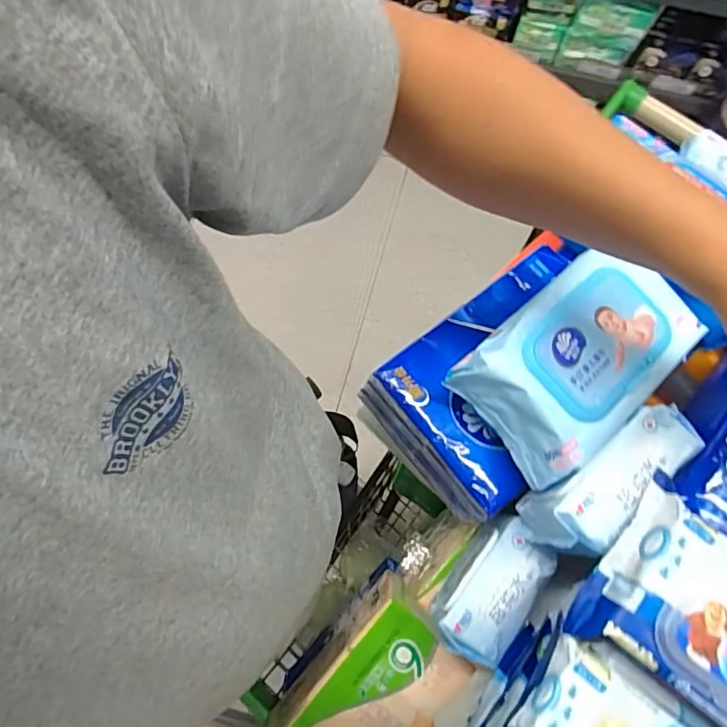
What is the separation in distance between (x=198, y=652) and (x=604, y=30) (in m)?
1.401

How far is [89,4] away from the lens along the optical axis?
0.436 ft

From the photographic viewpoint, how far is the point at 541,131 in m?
0.270

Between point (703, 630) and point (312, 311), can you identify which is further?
point (312, 311)

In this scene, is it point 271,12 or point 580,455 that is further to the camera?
point 580,455

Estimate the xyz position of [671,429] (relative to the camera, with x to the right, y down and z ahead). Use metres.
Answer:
(0.218, 0.046, 0.371)

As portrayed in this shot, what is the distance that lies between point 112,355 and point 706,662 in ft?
1.166

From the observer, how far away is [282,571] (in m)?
0.336

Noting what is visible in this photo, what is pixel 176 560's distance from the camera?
240 mm

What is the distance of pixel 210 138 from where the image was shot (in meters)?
0.174

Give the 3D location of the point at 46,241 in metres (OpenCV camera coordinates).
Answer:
(-0.093, -0.036, 0.154)

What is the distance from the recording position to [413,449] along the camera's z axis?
46.2 cm

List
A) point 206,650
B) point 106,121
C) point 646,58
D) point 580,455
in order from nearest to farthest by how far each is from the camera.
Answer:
point 106,121 < point 206,650 < point 580,455 < point 646,58

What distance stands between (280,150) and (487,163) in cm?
12.7

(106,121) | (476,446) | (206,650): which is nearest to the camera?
(106,121)

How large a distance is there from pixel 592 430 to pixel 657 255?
0.443 feet

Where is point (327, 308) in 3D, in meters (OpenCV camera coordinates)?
(-0.105, -0.160, 1.521)

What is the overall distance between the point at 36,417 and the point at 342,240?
53.13 inches

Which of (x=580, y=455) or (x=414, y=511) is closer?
(x=580, y=455)

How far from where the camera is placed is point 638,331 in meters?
0.384

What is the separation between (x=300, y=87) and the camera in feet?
0.707

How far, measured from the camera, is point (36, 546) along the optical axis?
0.188 m

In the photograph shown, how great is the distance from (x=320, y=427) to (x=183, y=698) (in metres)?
0.202
